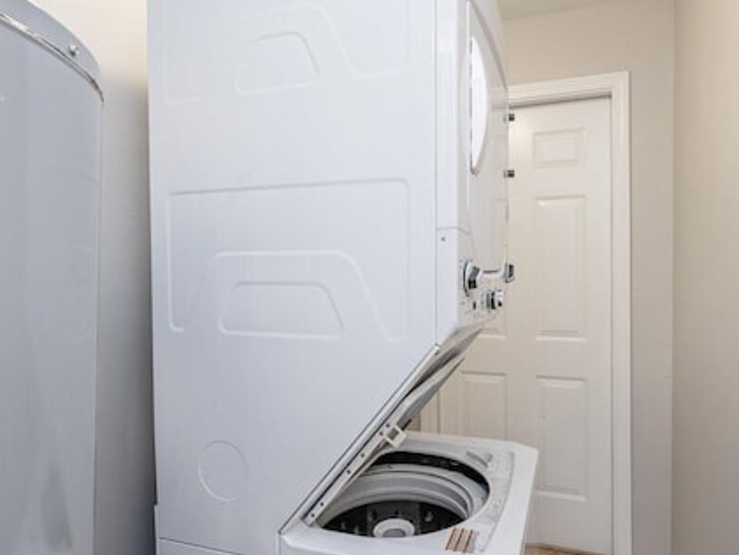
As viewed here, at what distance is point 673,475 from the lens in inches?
90.1

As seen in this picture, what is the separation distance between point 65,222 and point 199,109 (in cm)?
73

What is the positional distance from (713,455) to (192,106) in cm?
203

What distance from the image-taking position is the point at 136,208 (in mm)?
1501

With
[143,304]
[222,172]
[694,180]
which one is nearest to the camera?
[222,172]

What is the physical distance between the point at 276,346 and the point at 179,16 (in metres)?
0.85

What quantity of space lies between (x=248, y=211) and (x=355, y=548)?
82 centimetres

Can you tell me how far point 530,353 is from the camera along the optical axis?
272cm

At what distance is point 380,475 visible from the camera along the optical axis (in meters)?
1.63

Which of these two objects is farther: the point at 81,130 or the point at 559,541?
the point at 559,541

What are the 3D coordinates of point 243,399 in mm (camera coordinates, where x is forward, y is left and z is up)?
(1194, 296, -294)

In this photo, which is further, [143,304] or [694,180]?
[694,180]

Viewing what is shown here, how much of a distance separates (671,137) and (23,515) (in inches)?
110

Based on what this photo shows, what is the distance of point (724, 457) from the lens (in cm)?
149

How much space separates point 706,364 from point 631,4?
190cm

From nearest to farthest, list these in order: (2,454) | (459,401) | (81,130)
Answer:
(2,454) < (81,130) < (459,401)

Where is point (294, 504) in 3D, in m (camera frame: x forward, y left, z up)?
(1.13, 0.17, -0.52)

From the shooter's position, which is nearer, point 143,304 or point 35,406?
point 35,406

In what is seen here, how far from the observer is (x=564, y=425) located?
104 inches

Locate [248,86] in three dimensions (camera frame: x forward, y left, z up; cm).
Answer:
(118, 28, 45)

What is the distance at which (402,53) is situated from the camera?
3.32 feet

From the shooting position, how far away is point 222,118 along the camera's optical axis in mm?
1212

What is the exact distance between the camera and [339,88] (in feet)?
3.54
